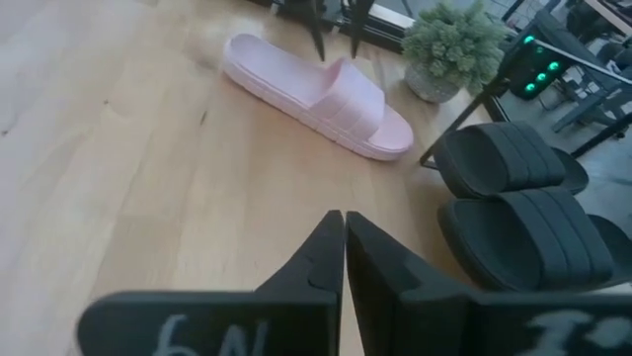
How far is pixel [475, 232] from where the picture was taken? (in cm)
27.8 centimeters
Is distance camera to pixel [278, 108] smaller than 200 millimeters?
no
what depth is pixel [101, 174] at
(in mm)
262 millimeters
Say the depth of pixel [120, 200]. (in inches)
10.1 inches
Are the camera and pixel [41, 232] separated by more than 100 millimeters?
yes
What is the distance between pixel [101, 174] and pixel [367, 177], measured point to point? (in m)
0.263 meters
